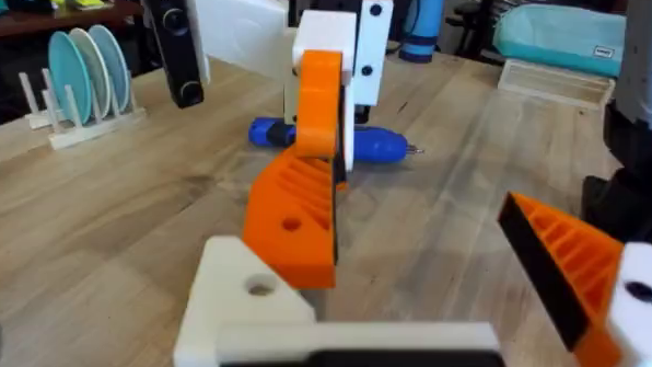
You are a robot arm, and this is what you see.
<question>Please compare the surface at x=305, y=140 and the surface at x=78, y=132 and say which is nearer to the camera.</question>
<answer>Going with the surface at x=305, y=140.</answer>
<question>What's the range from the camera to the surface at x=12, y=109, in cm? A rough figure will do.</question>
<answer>The camera is 127 centimetres from the surface at x=12, y=109.</answer>
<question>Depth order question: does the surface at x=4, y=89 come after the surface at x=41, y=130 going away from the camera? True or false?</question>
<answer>true</answer>
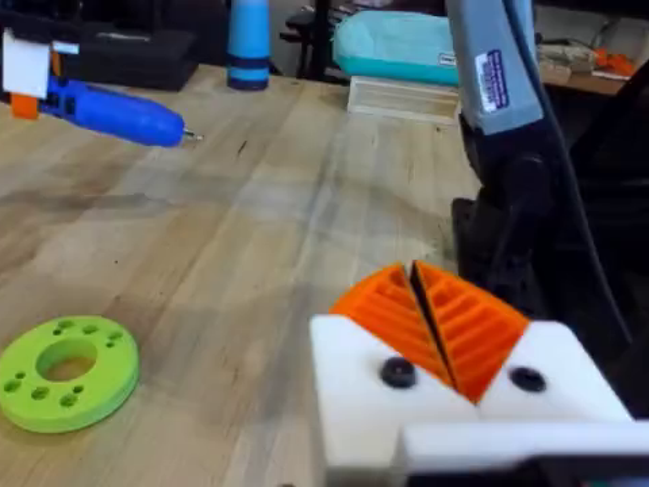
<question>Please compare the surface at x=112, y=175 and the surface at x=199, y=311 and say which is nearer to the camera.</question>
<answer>Going with the surface at x=199, y=311.</answer>
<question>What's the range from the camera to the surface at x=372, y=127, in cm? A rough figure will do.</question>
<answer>The camera is 77 centimetres from the surface at x=372, y=127.</answer>
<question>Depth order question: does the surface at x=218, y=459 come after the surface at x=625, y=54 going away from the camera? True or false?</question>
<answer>false</answer>
